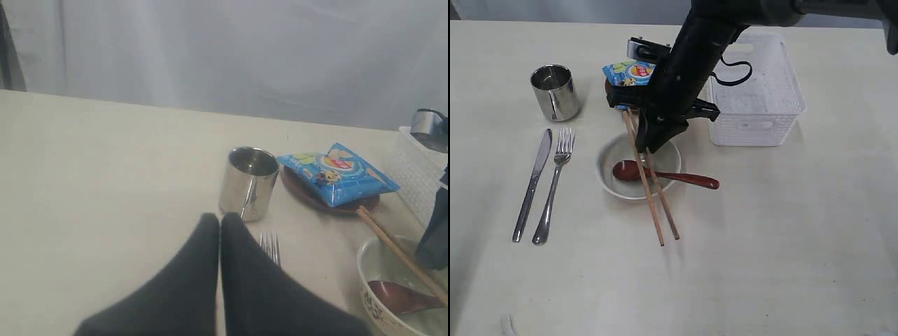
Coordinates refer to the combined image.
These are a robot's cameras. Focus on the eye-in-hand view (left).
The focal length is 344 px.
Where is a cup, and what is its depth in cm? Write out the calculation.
Position in the image: (246, 183)
Opposite edges: (223, 178), (272, 190)
Apparent size = √((272 - 223)² + (190 - 178)²) = 50 px
Real size ≈ 6.5 cm
Depth = focal length × real size / apparent size = 344 × 6.5 / 50 = 44.7 cm
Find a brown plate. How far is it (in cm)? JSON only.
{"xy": [308, 195], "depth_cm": 50.8}
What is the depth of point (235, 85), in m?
1.094
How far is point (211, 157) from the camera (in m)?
0.591
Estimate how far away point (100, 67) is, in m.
1.015
